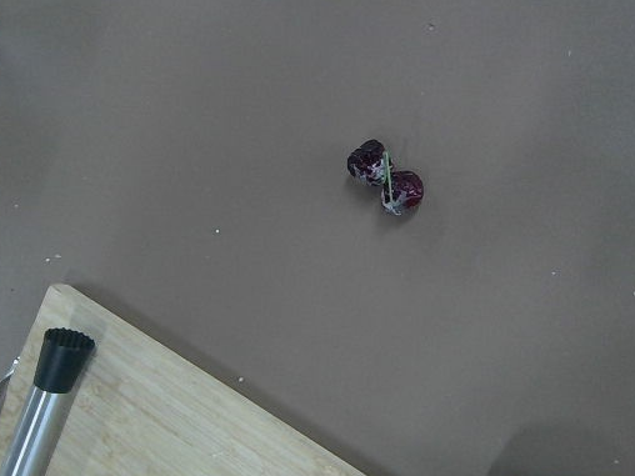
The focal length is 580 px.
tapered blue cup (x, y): not found
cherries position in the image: (386, 179)
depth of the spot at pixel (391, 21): 0.365 metres
